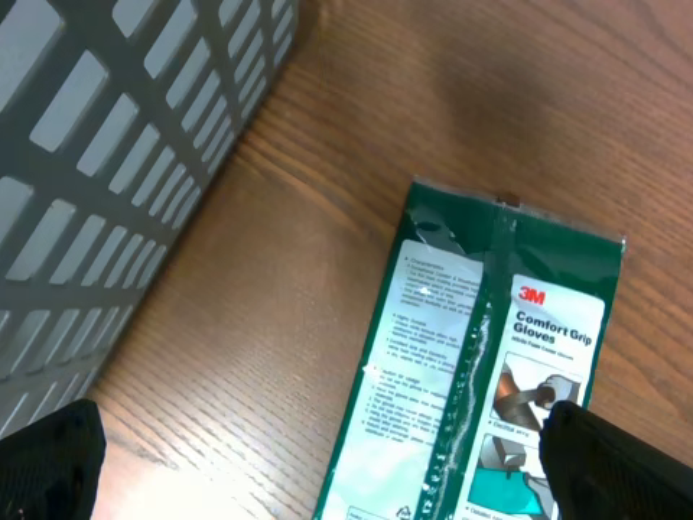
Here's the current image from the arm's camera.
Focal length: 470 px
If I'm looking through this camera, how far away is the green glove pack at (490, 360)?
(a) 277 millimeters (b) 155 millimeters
a
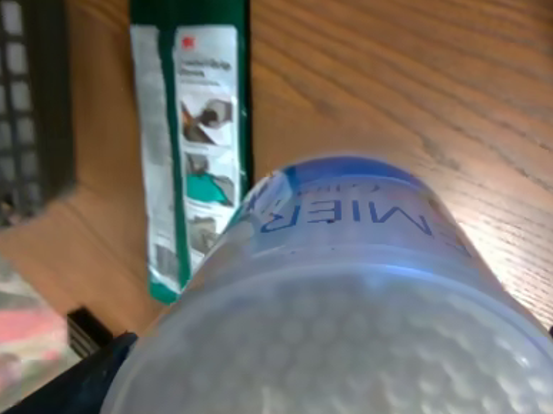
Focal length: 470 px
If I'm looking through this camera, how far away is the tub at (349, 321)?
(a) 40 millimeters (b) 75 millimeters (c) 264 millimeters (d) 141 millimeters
b
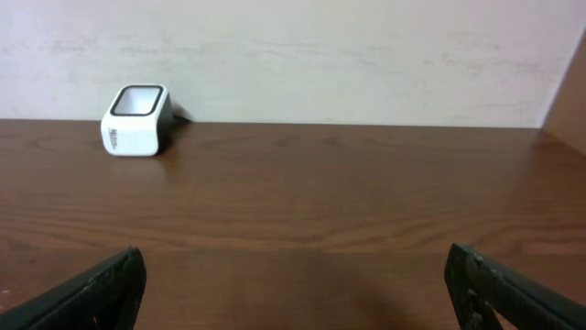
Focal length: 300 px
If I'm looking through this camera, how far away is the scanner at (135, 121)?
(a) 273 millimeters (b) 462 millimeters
b
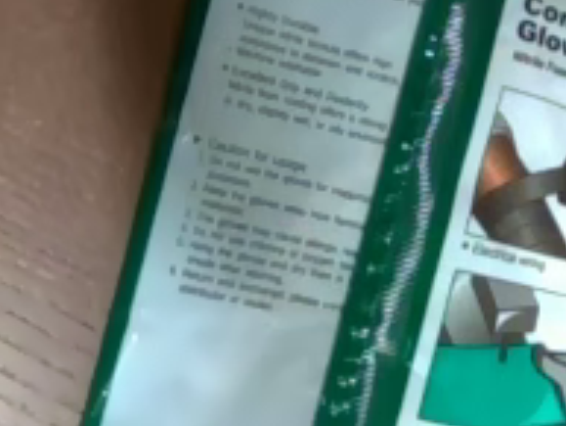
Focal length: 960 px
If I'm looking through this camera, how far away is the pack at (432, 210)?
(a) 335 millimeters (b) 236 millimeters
b
